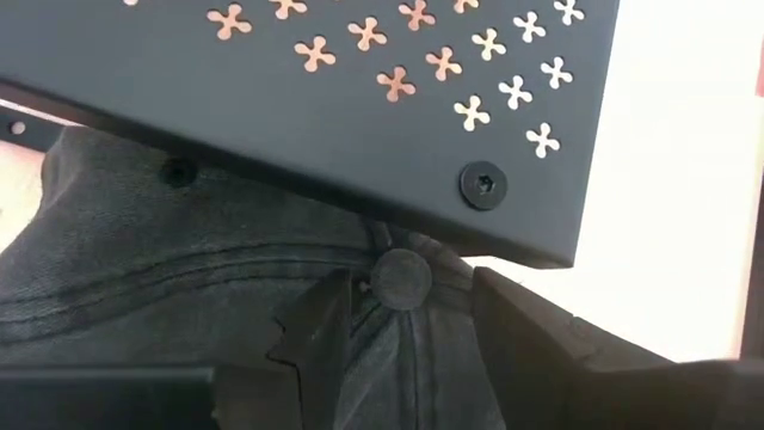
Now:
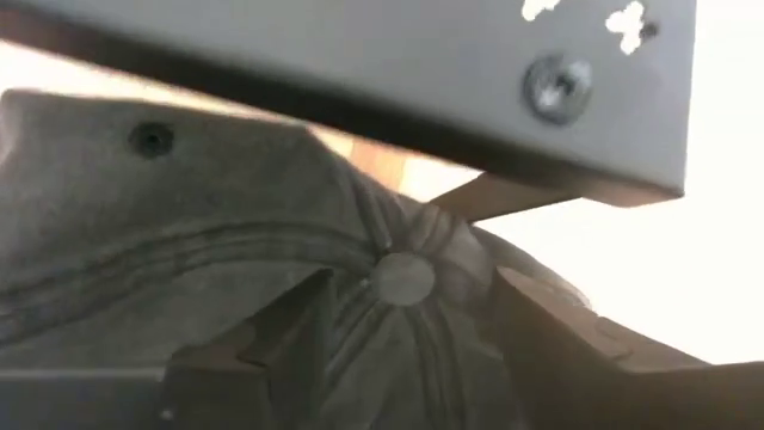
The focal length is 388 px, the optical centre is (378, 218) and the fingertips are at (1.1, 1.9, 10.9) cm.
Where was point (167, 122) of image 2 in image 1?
[191, 158]
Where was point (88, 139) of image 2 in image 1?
[129, 169]
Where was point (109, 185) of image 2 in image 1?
[145, 208]
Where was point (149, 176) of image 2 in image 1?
[177, 201]
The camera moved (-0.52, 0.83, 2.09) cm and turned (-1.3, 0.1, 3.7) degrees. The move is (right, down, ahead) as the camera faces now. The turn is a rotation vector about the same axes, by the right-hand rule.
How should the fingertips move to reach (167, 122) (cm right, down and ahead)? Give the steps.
Same point in image 1: (191, 158)
Lens distortion: small
Corrected for the turn = (191, 158) rotated by (1.3, -0.1, -3.7) degrees = (186, 161)
Disparity in y = 161 - 122 = 39 px
Pixels from centre = 161 - 218 = -57 px
Depth = (focal length * move down - pixels from centre * move ahead) / disparity = (388 * 0.83 - (-57) * 2.09) / 39 = (322.04 - (-119.13)) / 39 = 441.17 / 39 = 11.3 cm
Right of the camera = (x - centre x) * depth / focal length = (167 - 378) * 11.3 / 388 = -6.1 cm
Down from the camera = (y - centre y) * depth / focal length = (122 - 218) * 11.3 / 388 = -2.8 cm
From the fingertips = (right, down, depth) - fingertips = (-6.1, -2.8, 11.3) - (1.1, 1.9, 10.9) = (-7.2, -4.7, 0.4) cm
If I closed now, would that point be between the fingertips? no
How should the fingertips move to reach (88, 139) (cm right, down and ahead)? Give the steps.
Same point in image 1: (129, 169)
Lens distortion: small
Corrected for the turn = (129, 169) rotated by (1.3, -0.1, -3.7) degrees = (124, 176)
Disparity in y = 176 - 139 = 37 px
Pixels from centre = 176 - 218 = -42 px
Depth = (focal length * move down - pixels from centre * move ahead) / disparity = (388 * 0.83 - (-42) * 2.09) / 37 = (322.04 - (-87.78)) / 37 = 409.82 / 37 = 11.1 cm
Right of the camera = (x - centre x) * depth / focal length = (88 - 378) * 11.1 / 388 = -8.3 cm
Down from the camera = (y - centre y) * depth / focal length = (139 - 218) * 11.1 / 388 = -2.3 cm
From the fingertips = (right, down, depth) - fingertips = (-8.3, -2.3, 11.1) - (1.1, 1.9, 10.9) = (-9.4, -4.2, 0.2) cm
If I closed now, would that point be between the fingertips? no
